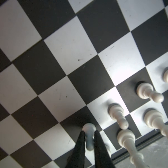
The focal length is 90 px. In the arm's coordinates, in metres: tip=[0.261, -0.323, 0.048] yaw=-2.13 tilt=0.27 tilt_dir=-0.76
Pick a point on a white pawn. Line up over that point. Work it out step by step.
White pawn: at (89, 139)
Where the gripper would land: (89, 136)
Error right in the image ≈ -0.001 m
Error up in the image ≈ 0.002 m
Image right, in the arm's axes = (cos(yaw), sin(yaw)) = (cos(-2.13), sin(-2.13)) = (-0.531, -0.848)
Image up, in the arm's axes = (-sin(yaw), cos(yaw)) = (0.848, -0.531)
Move = error right × image right + error up × image up = -0.001 × (-0.531, -0.848) + 0.002 × (0.848, -0.531) = (0.002, 0.000) m
New position = tip + move = (0.261, -0.323) + (0.002, 0.000) = (0.263, -0.323) m
Length of the move = √(0.002² + 0.000²) = 0.002 m
Lined up before the move (within 0.02 m)? 0.002 < 0.02, so yes
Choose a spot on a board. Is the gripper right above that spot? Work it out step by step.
Board: at (60, 58)
Where the gripper would land: (89, 136)
Error right in the image ≈ -0.027 m
Error up in the image ≈ 0.072 m
Image right, in the arm's axes = (cos(yaw), sin(yaw)) = (cos(-2.13), sin(-2.13)) = (-0.531, -0.848)
Image up, in the arm's axes = (-sin(yaw), cos(yaw)) = (0.848, -0.531)
Move = error right × image right + error up × image up = -0.027 × (-0.531, -0.848) + 0.072 × (0.848, -0.531) = (0.075, -0.015) m
New position = tip + move = (0.261, -0.323) + (0.075, -0.015) = (0.336, -0.338) m
Length of the move = √(0.075² + (-0.015)²) = 0.076 m
Lined up (within 0.02 m)? 0.076 ≥ 0.02, so no
